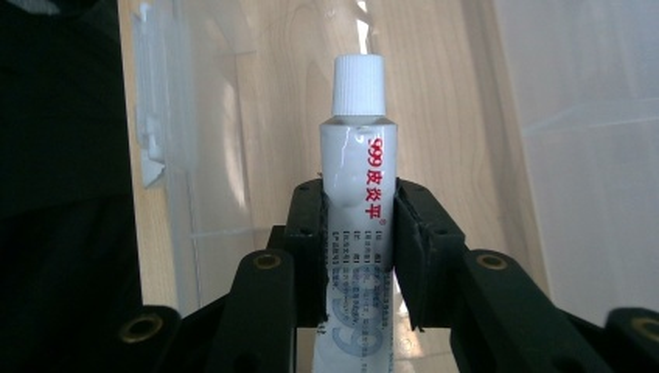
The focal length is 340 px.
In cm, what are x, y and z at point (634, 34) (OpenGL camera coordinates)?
(21.1, 10.4, -23.2)

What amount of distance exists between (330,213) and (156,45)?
9.7 cm

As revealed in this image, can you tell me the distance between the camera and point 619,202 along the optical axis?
22.1 cm

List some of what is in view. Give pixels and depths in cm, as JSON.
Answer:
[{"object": "small white tube", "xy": [356, 202], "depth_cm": 9.1}, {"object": "ribbed white cap", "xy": [358, 84], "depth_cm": 9.4}]

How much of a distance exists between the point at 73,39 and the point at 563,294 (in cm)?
37.1

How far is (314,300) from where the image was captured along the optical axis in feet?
0.261

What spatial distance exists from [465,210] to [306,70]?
139mm

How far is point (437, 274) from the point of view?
2.91 inches

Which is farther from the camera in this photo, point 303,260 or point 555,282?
point 555,282

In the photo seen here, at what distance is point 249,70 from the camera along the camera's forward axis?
225 millimetres

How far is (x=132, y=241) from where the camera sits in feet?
0.730

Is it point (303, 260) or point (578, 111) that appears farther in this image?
point (578, 111)

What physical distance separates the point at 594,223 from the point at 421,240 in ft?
0.682

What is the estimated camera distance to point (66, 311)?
0.673 ft

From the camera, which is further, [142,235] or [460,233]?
[142,235]

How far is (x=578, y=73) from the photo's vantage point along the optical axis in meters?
0.229

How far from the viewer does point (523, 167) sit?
22.2 centimetres

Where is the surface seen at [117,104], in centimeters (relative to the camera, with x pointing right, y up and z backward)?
(-14.6, 5.6, -23.2)
